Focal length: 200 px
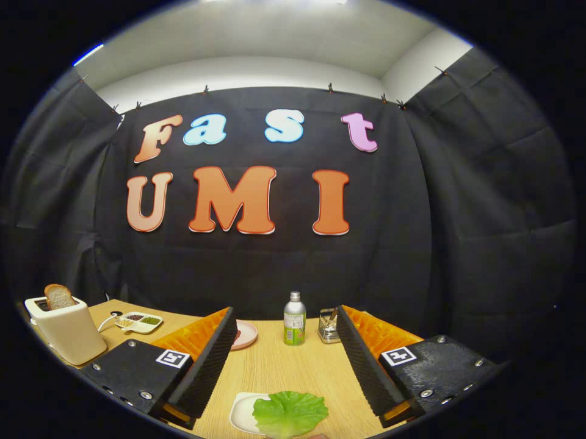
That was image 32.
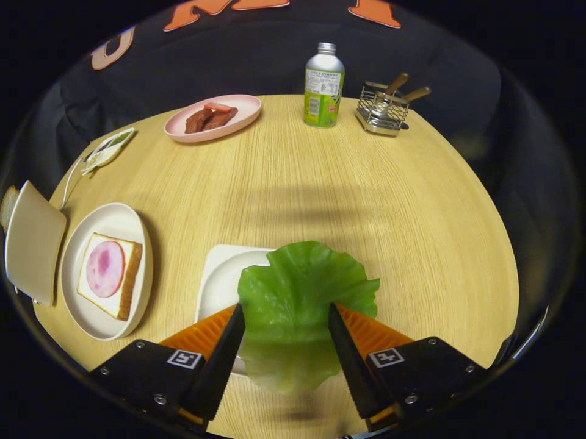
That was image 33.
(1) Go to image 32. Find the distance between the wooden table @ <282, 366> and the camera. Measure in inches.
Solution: 14.2 inches
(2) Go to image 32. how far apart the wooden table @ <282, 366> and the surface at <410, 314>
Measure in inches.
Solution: 30.0 inches
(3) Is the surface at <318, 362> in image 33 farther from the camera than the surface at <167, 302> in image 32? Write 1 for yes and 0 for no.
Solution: 0
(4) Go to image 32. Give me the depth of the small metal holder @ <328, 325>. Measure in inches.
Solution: 19.7 inches
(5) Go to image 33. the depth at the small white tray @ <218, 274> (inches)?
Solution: 7.3 inches
